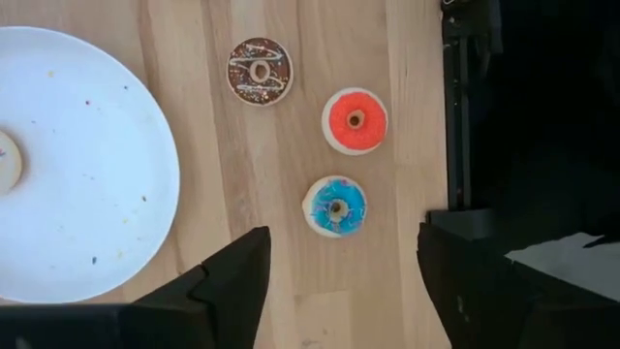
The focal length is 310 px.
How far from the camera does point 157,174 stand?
0.787ft

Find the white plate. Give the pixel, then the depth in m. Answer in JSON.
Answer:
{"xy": [87, 145], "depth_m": 0.236}

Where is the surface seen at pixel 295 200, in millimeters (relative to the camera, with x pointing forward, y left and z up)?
(257, 13, -18)

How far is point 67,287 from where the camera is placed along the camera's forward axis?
0.776 feet

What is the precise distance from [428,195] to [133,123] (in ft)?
0.795

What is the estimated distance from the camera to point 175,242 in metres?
0.253

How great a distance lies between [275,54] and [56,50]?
0.505 feet

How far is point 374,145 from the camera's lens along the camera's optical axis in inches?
9.09

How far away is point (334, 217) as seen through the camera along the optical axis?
0.244 meters

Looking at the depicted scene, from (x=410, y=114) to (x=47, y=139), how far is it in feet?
0.919

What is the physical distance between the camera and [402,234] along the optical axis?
26.7cm

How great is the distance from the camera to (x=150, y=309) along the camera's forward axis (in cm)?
4.2

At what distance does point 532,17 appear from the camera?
0.239 meters

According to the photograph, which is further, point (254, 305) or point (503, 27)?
point (503, 27)

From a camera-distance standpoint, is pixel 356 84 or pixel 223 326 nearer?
pixel 223 326

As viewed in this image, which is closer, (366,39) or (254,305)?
(254,305)

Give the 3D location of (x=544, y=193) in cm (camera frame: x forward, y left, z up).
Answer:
(27.2, -20.3, -1.3)

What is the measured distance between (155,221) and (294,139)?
0.124 m
